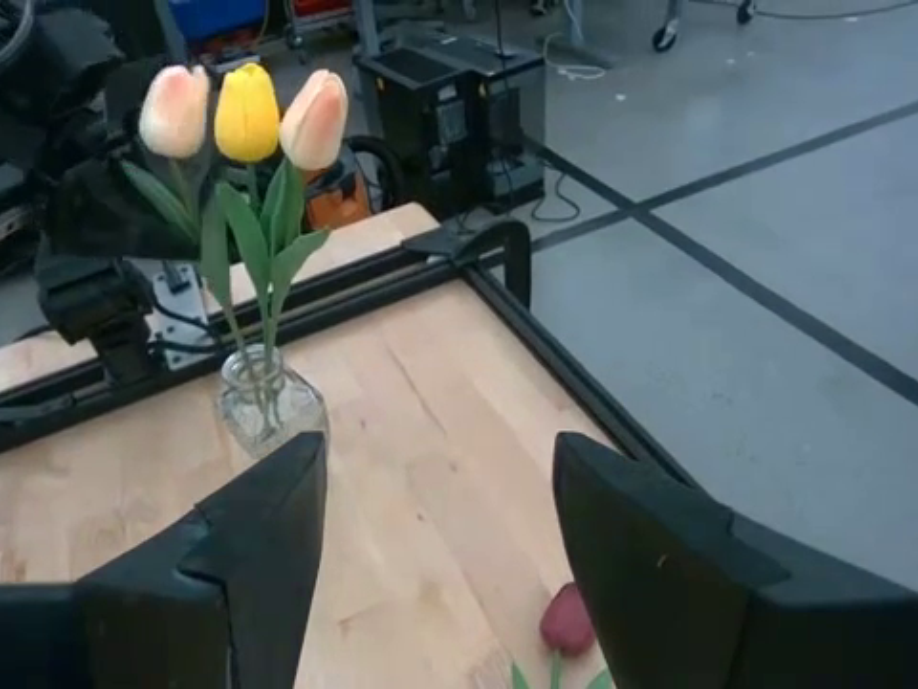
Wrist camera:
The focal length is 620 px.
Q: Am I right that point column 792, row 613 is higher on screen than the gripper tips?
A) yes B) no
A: B
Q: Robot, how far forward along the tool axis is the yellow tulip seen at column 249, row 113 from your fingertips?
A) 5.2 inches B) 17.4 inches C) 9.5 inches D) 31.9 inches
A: C
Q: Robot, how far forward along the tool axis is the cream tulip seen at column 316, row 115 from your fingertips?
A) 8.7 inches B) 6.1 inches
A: A
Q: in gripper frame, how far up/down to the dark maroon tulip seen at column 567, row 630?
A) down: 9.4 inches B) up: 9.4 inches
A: A
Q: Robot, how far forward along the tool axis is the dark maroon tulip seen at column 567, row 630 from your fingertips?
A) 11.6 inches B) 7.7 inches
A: B
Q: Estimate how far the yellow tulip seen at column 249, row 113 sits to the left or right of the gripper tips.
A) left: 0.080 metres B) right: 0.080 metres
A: A
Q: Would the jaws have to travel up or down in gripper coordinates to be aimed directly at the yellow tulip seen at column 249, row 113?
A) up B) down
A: A
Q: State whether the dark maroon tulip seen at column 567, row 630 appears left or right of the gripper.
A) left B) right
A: B
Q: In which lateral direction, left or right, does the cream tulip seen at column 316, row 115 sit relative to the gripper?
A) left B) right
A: A
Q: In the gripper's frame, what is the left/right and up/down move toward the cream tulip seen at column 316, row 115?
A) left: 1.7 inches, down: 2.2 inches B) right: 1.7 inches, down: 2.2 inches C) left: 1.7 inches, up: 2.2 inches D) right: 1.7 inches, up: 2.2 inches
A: C
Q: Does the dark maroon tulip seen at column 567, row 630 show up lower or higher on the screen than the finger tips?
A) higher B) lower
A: B
